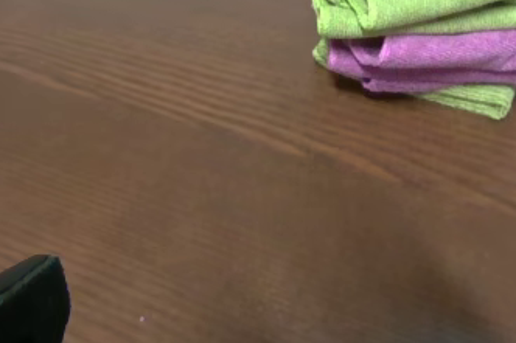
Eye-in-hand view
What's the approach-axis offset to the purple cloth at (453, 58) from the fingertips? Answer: 23.4 centimeters
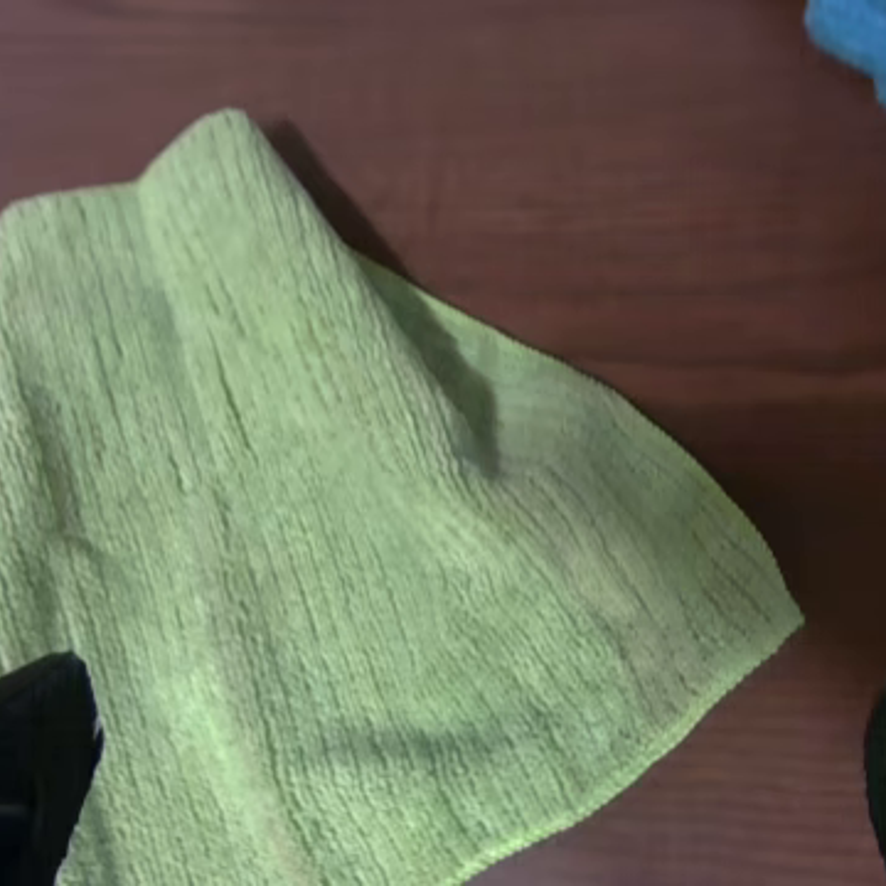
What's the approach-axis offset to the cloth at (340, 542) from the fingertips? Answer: 16.2 centimeters
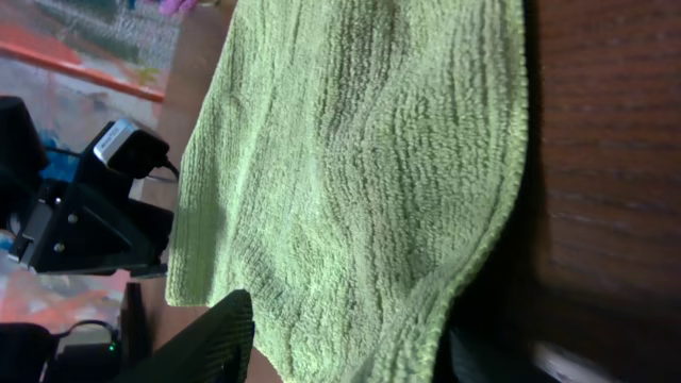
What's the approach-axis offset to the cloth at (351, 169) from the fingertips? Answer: 3.2 centimeters
